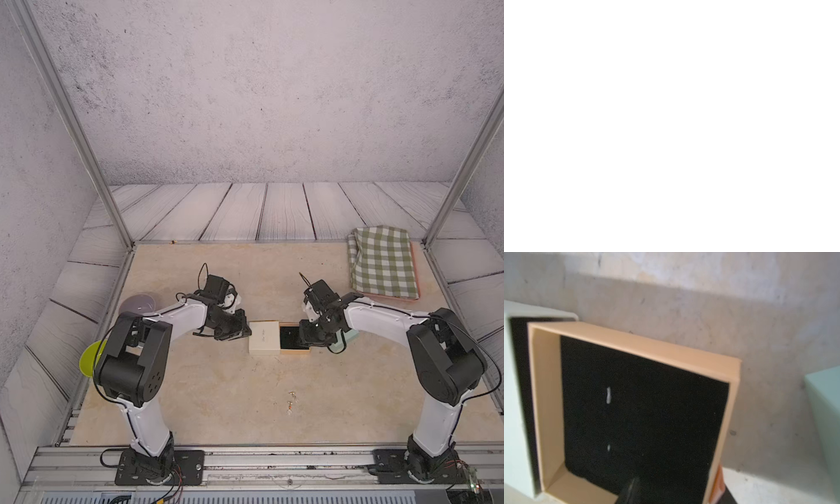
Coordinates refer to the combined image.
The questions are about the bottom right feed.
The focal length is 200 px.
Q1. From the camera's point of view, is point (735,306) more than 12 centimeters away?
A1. No

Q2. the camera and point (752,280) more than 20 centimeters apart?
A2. No

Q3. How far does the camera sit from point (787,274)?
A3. The camera is 7.4 centimeters from point (787,274).

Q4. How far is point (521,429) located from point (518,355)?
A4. Looks like 3.4 centimeters.

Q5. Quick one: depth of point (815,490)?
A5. Point (815,490) sits about 9.4 centimeters away.

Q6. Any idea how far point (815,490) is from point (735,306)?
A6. Roughly 9.0 centimeters in a straight line.

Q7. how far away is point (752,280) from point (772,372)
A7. Somewhere around 3.8 centimeters.

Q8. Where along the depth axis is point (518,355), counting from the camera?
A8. I'd say 8.4 centimeters.

